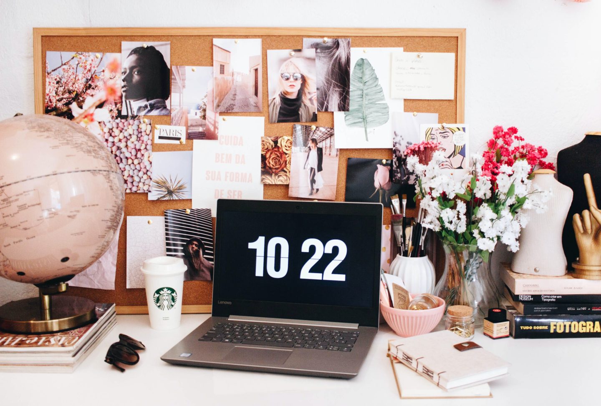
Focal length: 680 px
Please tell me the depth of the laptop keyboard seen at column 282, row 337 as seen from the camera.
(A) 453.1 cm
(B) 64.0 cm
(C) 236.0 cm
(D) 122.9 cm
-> D
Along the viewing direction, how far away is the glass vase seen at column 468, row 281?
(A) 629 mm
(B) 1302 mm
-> B
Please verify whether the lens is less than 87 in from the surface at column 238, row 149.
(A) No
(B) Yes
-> B
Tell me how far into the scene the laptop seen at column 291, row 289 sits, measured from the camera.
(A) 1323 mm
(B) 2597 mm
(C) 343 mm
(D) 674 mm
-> A
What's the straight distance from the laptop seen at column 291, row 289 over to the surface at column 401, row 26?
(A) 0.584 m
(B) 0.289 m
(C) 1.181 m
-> A
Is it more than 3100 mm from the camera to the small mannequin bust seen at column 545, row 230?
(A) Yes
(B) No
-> B
